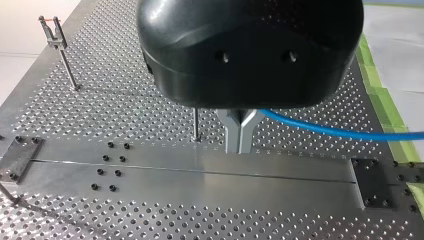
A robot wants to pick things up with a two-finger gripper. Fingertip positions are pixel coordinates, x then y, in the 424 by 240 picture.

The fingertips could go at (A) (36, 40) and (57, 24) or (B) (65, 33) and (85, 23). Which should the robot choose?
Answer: A

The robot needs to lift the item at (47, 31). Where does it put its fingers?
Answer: [[41, 41], [64, 25]]

